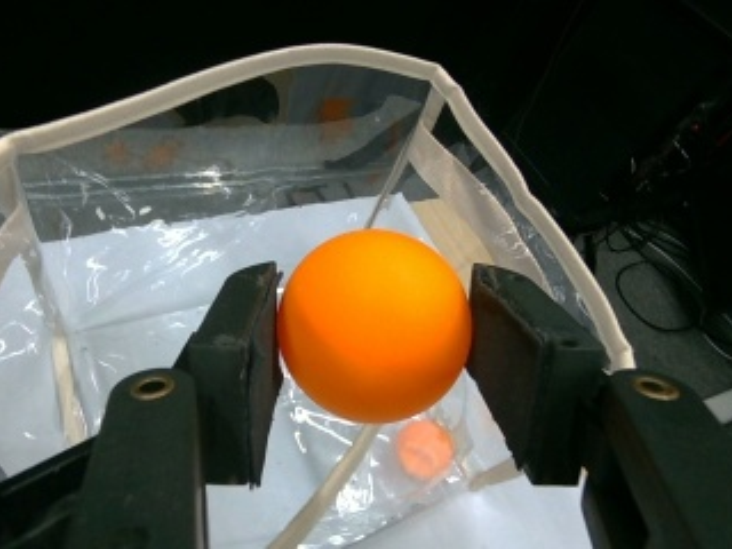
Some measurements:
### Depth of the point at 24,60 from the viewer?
0.65 meters

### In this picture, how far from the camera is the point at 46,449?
0.29 meters

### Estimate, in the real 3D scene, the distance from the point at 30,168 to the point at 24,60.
0.60 meters

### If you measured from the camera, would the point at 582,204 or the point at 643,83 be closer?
The point at 643,83

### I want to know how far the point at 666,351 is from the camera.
1.43 meters

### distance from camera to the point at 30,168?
0.21 meters

